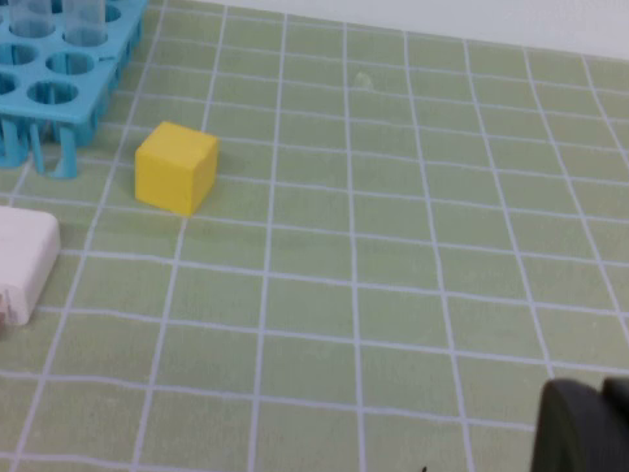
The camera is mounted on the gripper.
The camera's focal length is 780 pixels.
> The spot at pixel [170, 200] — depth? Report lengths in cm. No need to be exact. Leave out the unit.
44
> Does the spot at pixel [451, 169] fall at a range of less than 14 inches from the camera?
no
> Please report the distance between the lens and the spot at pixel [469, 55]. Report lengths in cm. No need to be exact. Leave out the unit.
63
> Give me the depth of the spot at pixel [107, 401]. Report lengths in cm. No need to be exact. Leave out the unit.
35
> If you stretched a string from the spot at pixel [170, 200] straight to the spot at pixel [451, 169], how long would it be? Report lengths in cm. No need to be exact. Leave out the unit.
19
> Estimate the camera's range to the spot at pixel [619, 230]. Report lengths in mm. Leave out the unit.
495
